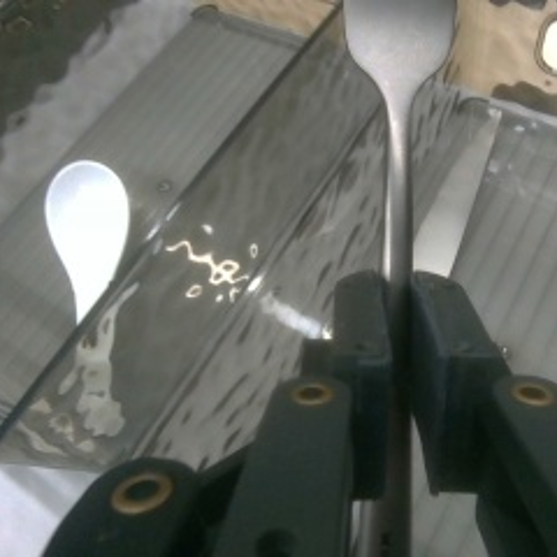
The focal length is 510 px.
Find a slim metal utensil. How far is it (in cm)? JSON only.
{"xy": [400, 29], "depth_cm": 9.5}
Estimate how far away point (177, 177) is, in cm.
27.6
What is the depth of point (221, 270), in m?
0.215
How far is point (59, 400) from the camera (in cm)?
16.2
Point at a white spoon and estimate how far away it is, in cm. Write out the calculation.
Pixel: (84, 196)
Edges: (56, 248), (127, 225)
Size in the image = √((127 - 56)² + (248 - 225)²) = 75 px
Physical size ≈ 3.7 cm
Depth = focal length × physical size / size in the image = 510 × 3.7 / 75 = 25.2 cm
